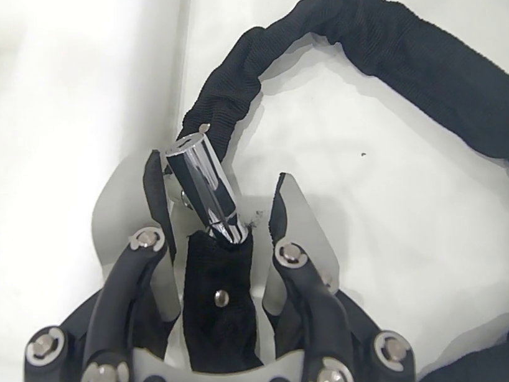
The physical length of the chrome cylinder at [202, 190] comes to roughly 2 inches.
